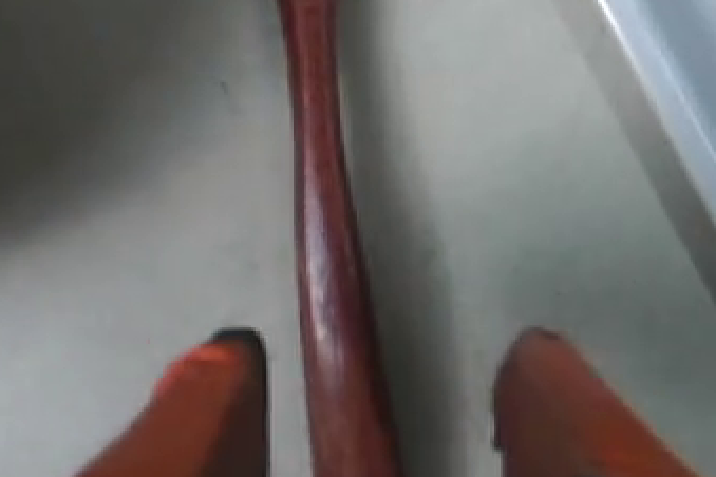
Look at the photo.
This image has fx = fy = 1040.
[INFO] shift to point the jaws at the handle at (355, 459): left: 6 millimetres and down: 28 millimetres
